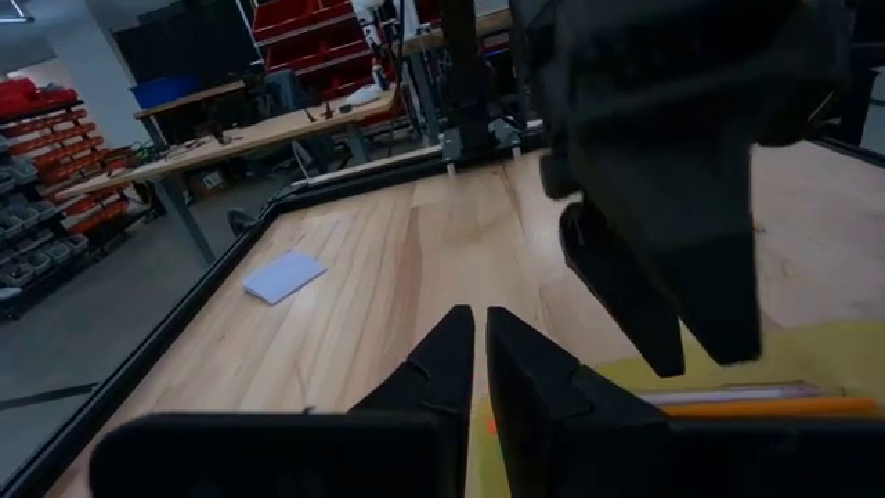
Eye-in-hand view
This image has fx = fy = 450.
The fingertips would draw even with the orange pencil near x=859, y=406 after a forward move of 3 inches.
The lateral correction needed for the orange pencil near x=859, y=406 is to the right.
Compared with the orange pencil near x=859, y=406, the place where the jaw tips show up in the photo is higher.
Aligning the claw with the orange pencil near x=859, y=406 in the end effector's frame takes 8 inches right and 4 inches down.
